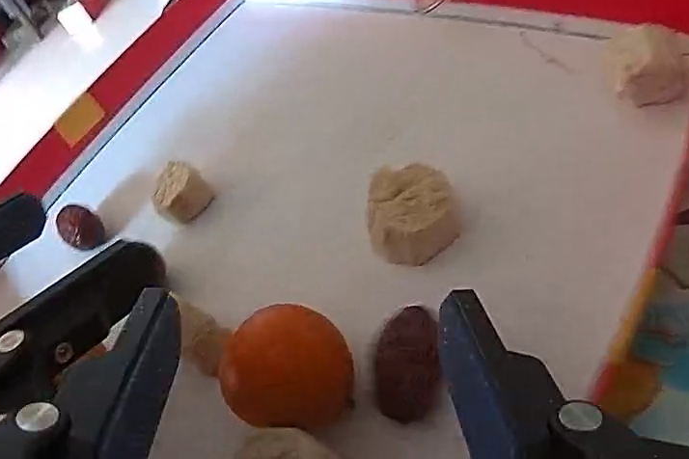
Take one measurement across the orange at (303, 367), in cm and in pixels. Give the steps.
Real span ≈ 3.2 cm
Edges: (220, 362), (353, 370)
Span in the image = √((353 - 220)² + (370 - 362)²) = 133 px
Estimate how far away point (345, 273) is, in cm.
17.6
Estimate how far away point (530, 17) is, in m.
0.216
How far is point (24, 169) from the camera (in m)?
0.262
